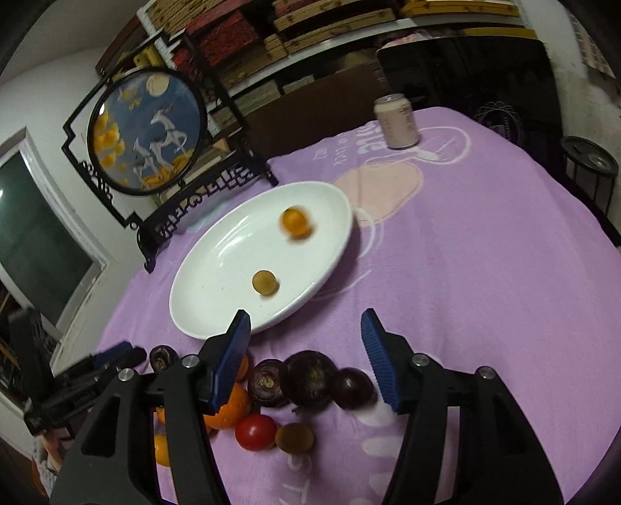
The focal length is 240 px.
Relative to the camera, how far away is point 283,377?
0.474 feet

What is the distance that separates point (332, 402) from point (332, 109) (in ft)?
3.709

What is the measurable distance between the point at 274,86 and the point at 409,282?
46.35 inches

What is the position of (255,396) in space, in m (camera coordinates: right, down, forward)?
(-0.040, 0.108, 0.156)

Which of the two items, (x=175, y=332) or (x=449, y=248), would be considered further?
(x=175, y=332)

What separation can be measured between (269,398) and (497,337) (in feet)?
0.547

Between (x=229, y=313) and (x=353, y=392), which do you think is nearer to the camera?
(x=353, y=392)

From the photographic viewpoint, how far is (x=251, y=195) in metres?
0.513

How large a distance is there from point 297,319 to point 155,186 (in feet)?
1.585

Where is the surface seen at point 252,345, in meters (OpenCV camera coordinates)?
(-0.052, 0.088, 0.212)

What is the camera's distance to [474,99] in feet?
4.866

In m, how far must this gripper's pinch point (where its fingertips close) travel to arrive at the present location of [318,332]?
0.072

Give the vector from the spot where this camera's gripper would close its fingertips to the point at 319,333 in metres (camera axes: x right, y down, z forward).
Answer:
(0.009, 0.030, 0.064)

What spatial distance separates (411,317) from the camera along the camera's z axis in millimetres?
162

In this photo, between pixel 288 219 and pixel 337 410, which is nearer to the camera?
pixel 337 410

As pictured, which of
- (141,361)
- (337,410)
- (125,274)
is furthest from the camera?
(125,274)

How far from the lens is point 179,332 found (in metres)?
0.275

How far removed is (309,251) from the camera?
0.884ft

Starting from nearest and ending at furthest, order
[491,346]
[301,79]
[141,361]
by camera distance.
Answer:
[491,346]
[141,361]
[301,79]

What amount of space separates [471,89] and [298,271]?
250.2 centimetres

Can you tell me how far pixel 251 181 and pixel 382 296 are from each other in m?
0.481

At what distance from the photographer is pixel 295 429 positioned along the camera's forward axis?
4.89 inches

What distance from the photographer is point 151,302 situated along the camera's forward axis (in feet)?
1.171

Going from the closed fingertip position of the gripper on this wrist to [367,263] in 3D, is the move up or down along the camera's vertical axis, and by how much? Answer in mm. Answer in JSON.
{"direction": "up", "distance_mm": 27}

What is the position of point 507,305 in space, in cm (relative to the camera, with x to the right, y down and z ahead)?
(14.3, 3.7, 12.3)

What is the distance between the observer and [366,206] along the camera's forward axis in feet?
0.937

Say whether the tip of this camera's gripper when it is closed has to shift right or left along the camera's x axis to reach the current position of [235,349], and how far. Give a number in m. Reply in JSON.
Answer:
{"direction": "left", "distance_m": 0.032}
